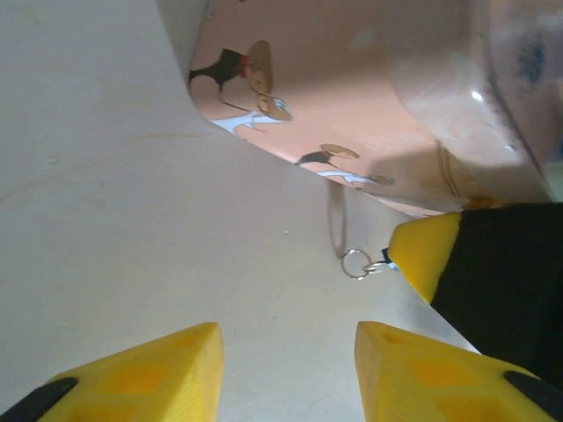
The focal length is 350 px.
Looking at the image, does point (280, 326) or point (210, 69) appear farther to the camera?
point (280, 326)

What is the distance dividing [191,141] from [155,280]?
4.6cm

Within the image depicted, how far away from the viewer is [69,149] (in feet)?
0.292

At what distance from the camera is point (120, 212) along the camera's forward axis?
0.099 metres

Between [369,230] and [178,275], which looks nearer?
[178,275]

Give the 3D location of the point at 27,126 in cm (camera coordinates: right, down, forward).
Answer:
(-6.1, -2.0, 8.2)

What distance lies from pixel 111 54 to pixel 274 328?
118 mm

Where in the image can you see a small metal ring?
(356, 265)

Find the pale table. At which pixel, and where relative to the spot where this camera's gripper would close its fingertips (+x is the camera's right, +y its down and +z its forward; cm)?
[106,221], offset (-5.1, -3.2, 0.4)

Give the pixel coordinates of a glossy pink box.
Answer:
(369, 79)

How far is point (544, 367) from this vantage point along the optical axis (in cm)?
9.6

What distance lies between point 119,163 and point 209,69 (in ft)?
0.125

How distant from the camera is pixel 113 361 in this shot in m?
0.070

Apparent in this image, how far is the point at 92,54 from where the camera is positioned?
0.090 metres

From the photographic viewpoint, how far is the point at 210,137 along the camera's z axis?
0.118 meters

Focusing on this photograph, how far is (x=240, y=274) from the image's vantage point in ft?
0.438

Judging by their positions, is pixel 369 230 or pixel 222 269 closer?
pixel 222 269

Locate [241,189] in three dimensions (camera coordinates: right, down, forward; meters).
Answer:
(-0.015, -0.008, 0.129)

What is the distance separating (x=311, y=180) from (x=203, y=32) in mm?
76

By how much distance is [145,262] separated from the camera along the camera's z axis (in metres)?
0.106
